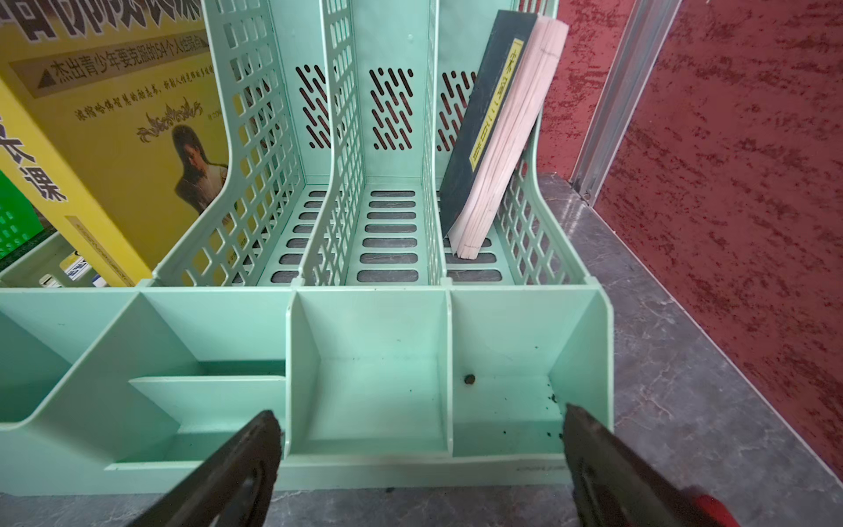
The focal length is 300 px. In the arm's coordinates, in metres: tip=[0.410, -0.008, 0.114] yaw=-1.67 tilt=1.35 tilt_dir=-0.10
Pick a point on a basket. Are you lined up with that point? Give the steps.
Basket: pixel (417, 361)
Where the gripper would land if lowered straight down: (420, 518)
Error right in the image ≈ -0.001 m
Error up in the image ≈ 0.068 m
Image right, in the arm's axes = (cos(yaw), sin(yaw)) = (cos(-1.67), sin(-1.67)) = (-0.099, -0.995)
Image up, in the arm's axes = (-sin(yaw), cos(yaw)) = (0.995, -0.099)
Move = error right × image right + error up × image up = -0.001 × (-0.099, -0.995) + 0.068 × (0.995, -0.099) = (0.068, -0.006) m
Goal = tip + move = (0.410, -0.008) + (0.068, -0.006) = (0.478, -0.014) m
Length of the move = √(0.068² + (-0.006)²) = 0.068 m
Lined up (within 0.02 m)? 0.068 ≥ 0.02, so no
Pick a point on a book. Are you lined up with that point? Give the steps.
Book: pixel (525, 45)
Where the gripper would land if lowered straight down: (420, 518)
Error right in the image ≈ 0.074 m
Error up in the image ≈ 0.201 m
Image right, in the arm's axes = (cos(yaw), sin(yaw)) = (cos(-1.67), sin(-1.67)) = (-0.099, -0.995)
Image up, in the arm's axes = (-sin(yaw), cos(yaw)) = (0.995, -0.099)
Move = error right × image right + error up × image up = 0.074 × (-0.099, -0.995) + 0.201 × (0.995, -0.099) = (0.193, -0.094) m
Goal = tip + move = (0.410, -0.008) + (0.193, -0.094) = (0.603, -0.102) m
Length of the move = √(0.193² + (-0.094)²) = 0.215 m
Lined up (within 0.02 m)? 0.215 ≥ 0.02, so no
